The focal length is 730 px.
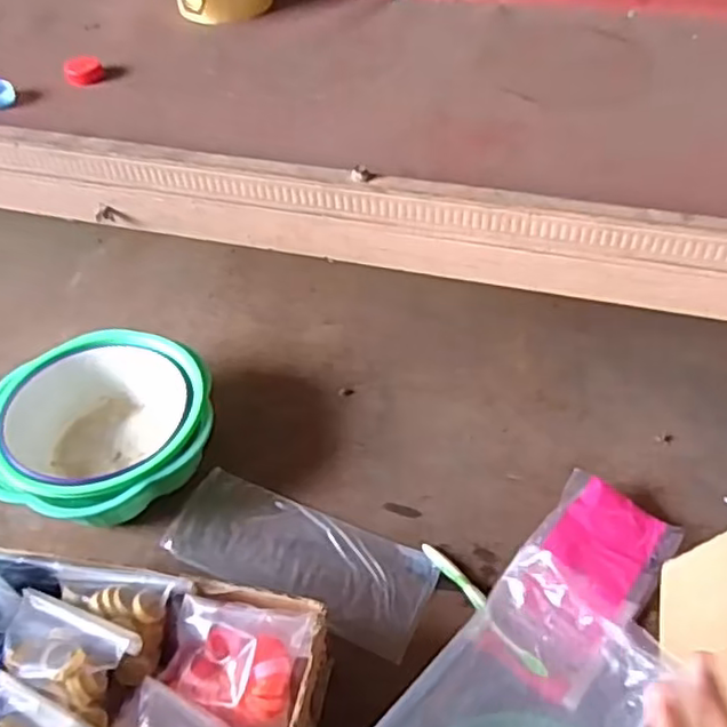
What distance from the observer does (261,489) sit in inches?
33.39

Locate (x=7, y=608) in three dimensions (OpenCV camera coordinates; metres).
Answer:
(-0.301, 0.208, 0.613)

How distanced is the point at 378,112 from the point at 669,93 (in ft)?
0.82

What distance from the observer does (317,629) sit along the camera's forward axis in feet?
1.99

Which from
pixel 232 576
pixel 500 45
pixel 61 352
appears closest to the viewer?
pixel 500 45

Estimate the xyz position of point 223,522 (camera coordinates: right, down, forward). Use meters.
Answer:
(-0.158, 0.181, 0.820)

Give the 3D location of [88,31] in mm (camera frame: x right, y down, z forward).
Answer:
(-278, -335, 763)

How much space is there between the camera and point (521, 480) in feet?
2.74

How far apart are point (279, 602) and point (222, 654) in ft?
0.20

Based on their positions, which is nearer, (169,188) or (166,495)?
(169,188)

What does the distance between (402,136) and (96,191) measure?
24.7cm

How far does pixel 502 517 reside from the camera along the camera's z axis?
0.81 meters

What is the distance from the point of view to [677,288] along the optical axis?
1.626 ft

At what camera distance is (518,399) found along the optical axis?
2.989 ft

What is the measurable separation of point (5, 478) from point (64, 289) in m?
0.42

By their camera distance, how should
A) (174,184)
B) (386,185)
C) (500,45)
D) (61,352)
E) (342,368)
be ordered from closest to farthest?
(386,185)
(174,184)
(500,45)
(61,352)
(342,368)

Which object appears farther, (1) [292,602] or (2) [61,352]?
(2) [61,352]

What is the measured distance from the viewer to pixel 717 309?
1.639 feet

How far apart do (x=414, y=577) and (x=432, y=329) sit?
0.36 m

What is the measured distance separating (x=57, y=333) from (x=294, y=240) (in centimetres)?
64.0

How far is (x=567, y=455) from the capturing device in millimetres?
851

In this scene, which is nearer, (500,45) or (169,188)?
(169,188)

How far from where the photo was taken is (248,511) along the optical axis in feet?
2.72
